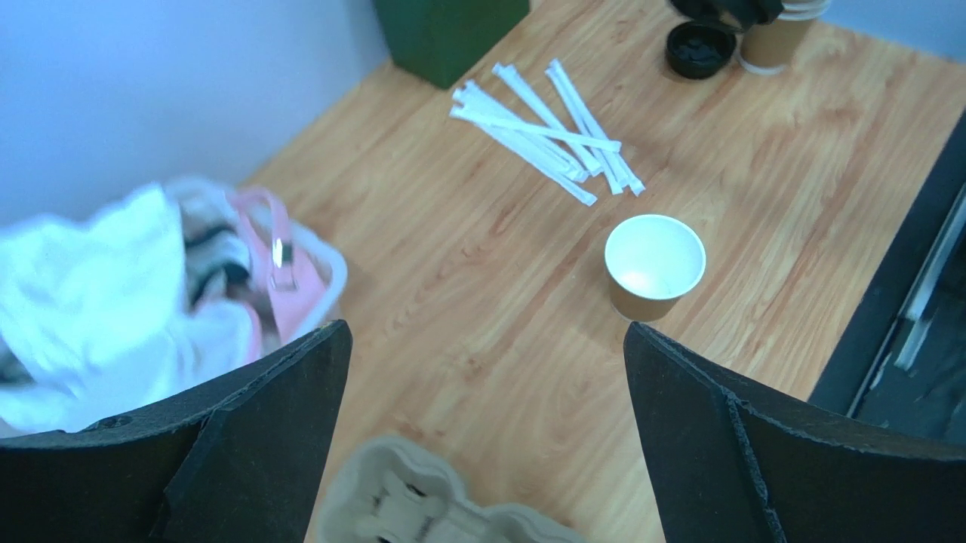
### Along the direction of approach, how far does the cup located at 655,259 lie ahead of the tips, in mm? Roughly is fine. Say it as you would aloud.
Two hundred twenty-four millimetres

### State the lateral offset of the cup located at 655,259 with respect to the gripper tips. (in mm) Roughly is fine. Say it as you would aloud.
Right by one hundred fifty-three millimetres

